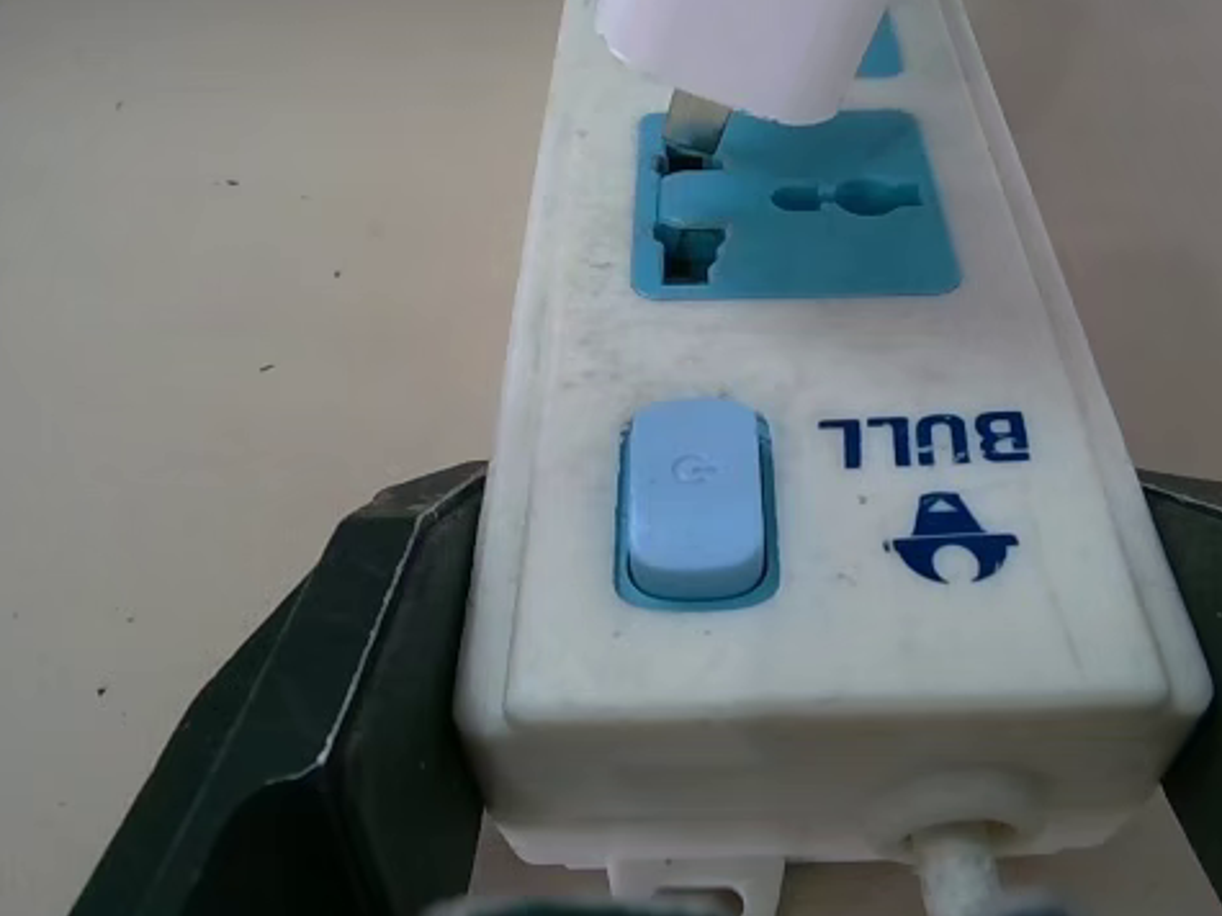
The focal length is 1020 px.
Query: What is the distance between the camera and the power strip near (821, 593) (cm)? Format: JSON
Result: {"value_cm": 7.5}
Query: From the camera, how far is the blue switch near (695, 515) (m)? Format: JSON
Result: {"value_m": 0.076}
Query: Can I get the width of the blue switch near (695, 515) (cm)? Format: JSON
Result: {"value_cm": 1.1}
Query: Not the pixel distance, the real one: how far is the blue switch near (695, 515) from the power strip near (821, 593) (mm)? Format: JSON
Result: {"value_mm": 11}
